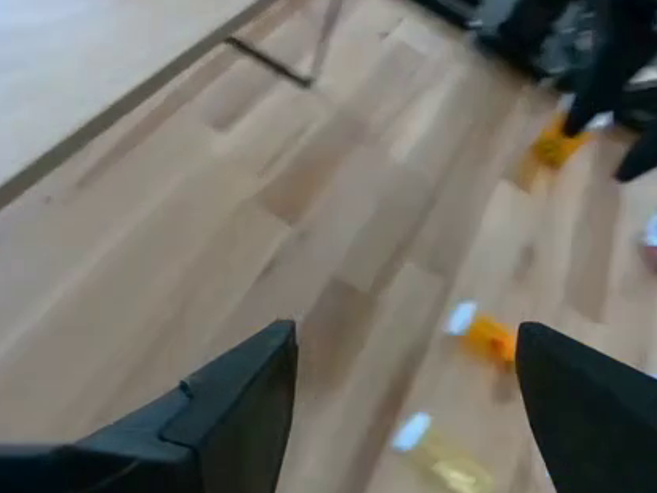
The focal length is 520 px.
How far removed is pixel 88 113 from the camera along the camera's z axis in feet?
0.74

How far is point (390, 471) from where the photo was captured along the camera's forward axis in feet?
1.06

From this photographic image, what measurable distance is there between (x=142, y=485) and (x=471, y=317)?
375 millimetres

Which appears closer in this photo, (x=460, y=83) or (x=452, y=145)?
(x=452, y=145)

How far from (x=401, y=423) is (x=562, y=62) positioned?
0.48 metres

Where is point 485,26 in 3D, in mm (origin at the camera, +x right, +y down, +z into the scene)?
(187, -261, 600)

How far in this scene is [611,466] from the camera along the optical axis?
2.75 inches

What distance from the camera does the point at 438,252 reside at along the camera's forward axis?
42.5 centimetres

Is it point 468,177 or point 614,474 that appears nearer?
point 614,474

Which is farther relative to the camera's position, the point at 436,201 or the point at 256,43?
the point at 256,43

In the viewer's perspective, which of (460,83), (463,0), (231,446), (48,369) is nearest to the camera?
(231,446)

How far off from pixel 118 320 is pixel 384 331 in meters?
0.18

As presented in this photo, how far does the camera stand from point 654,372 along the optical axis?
0.41 metres

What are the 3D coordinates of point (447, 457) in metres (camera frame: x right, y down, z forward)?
(0.080, 0.141, 0.335)

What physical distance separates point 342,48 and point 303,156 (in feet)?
0.54

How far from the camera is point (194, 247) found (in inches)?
14.69

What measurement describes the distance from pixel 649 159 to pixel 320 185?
24.3 cm

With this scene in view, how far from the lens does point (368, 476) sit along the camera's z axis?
1.044 feet

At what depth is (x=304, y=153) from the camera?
448 millimetres

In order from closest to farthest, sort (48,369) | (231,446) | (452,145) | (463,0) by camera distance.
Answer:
(231,446) → (48,369) → (452,145) → (463,0)

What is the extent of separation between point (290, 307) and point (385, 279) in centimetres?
8.0

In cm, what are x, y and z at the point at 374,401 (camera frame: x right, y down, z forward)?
(3.2, 10.5, 34.4)

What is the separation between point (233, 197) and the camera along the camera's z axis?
404 millimetres
